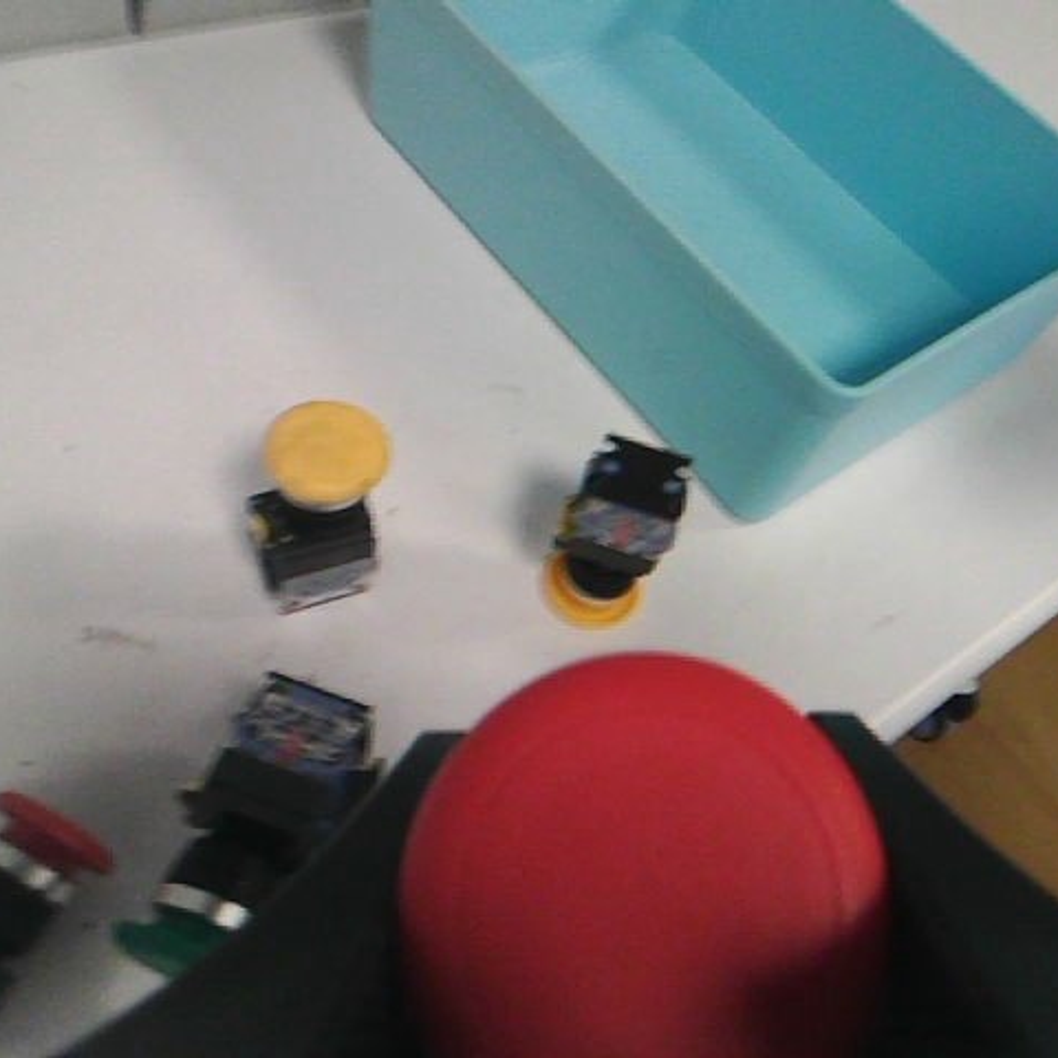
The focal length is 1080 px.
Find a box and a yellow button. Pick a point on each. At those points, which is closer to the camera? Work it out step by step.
Box: pixel (779, 208), depth ≈ 56.5 cm
Yellow button: pixel (327, 450), depth ≈ 33.0 cm
Compare the depths: 33.0 < 56.5
Closer to the camera: yellow button
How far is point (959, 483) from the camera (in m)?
0.506
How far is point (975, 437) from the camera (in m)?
0.527
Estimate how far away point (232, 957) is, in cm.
7.4
